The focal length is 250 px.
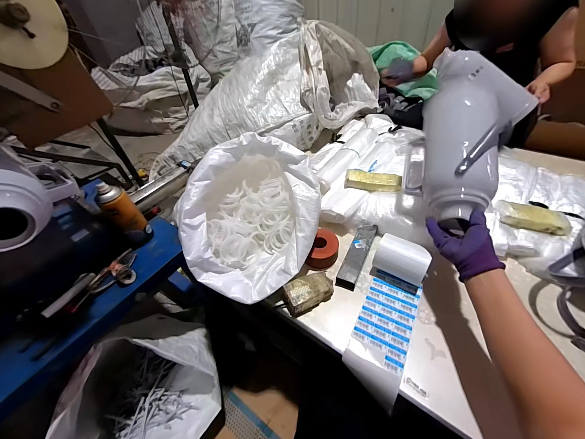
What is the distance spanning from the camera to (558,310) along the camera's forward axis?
511 mm

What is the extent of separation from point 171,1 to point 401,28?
74.24 inches

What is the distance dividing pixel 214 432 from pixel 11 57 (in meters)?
1.01

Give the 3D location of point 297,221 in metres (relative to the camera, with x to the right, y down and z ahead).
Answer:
(0.011, 0.003, 0.592)

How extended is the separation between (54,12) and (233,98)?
0.58 metres

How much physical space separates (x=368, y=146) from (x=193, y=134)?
0.65m

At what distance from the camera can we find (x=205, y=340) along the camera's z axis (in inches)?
31.50

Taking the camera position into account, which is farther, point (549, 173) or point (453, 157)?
point (549, 173)

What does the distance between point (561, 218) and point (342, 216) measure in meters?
0.52

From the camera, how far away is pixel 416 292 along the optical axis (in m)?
0.57

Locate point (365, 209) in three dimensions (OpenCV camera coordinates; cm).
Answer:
(20.4, -2.8, 69.3)

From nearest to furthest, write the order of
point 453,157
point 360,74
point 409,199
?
point 453,157
point 409,199
point 360,74

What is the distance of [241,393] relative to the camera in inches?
32.69

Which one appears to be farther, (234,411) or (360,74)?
(360,74)

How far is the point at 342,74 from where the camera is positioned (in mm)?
1342

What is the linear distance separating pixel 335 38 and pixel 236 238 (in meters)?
1.11

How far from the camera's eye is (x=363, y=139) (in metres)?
0.91

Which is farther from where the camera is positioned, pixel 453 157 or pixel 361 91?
pixel 361 91

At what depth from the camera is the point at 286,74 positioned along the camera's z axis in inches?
38.81

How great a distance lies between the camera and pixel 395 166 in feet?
2.61

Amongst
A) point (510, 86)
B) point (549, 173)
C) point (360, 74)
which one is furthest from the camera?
point (360, 74)

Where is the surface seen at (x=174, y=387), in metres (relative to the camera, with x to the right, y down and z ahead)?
(-0.374, 0.533, 0.785)

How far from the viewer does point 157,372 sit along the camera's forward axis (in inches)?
32.74
